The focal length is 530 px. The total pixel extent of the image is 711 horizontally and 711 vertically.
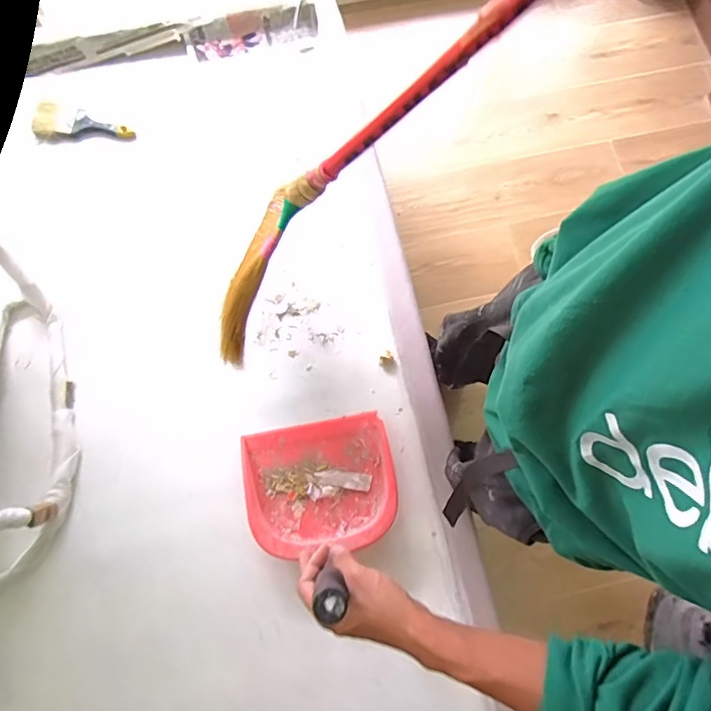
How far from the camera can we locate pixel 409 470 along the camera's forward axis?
1015 millimetres

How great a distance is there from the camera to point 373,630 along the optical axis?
48.3 cm

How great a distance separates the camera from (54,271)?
3.435 ft

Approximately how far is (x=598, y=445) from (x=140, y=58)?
1.268 m

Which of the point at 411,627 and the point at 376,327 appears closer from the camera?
the point at 411,627

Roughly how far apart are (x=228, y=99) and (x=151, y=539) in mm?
971

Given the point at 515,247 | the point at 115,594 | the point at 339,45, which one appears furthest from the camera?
the point at 515,247

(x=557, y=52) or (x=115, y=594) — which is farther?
(x=557, y=52)

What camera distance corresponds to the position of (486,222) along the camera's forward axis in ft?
4.914

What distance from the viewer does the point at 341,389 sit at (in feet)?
3.438

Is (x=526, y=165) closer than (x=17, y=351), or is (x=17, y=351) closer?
(x=17, y=351)

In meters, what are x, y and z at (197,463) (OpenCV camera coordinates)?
(-0.318, 0.218, 1.058)

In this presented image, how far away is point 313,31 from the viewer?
1.216 meters

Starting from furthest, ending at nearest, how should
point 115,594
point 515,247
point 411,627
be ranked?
1. point 515,247
2. point 115,594
3. point 411,627

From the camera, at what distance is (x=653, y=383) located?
0.950 feet

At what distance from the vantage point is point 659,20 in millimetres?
1699

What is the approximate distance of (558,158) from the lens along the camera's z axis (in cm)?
154.8

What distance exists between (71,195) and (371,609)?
103.3 centimetres

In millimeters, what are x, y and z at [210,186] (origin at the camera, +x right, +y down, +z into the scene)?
(-338, -395, 1225)

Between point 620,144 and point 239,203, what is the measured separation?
1.168 meters

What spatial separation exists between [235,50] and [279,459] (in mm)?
926

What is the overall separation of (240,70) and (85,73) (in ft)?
1.093

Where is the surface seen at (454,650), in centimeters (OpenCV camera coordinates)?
(8.3, 24.8, 44.1)
